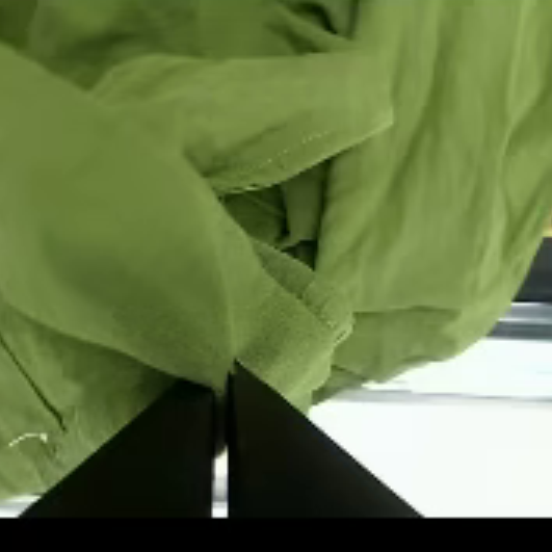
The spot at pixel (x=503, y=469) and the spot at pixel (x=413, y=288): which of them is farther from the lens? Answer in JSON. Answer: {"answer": "spot at pixel (x=503, y=469)"}
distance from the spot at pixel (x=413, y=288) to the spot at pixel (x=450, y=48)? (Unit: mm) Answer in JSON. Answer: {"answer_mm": 113}
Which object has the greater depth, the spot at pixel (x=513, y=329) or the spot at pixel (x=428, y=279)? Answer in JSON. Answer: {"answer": "spot at pixel (x=513, y=329)"}
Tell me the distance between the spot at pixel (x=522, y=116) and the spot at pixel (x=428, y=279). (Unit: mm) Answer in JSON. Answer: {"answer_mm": 86}
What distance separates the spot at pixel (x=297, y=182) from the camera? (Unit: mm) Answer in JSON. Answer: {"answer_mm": 347}
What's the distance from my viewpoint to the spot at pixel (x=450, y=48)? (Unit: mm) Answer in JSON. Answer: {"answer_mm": 322}
